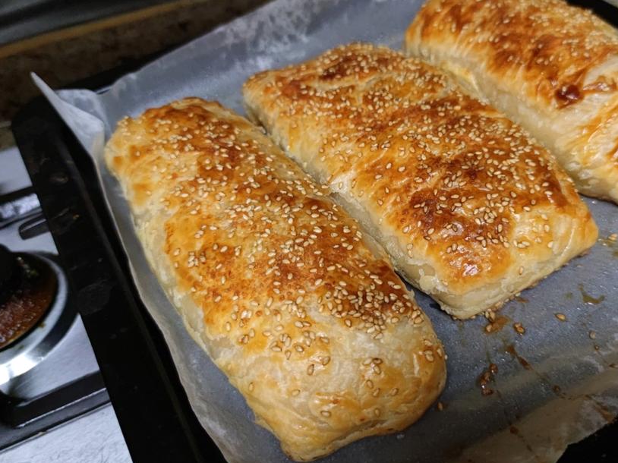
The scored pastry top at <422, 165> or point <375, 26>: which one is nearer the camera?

The scored pastry top at <422, 165> is nearer.

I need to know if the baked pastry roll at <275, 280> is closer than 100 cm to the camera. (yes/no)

Yes.

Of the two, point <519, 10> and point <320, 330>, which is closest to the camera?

I'd say point <320, 330>.

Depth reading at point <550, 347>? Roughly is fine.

It's 46 cm away.

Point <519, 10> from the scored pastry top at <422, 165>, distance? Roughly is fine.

Roughly 15 cm.

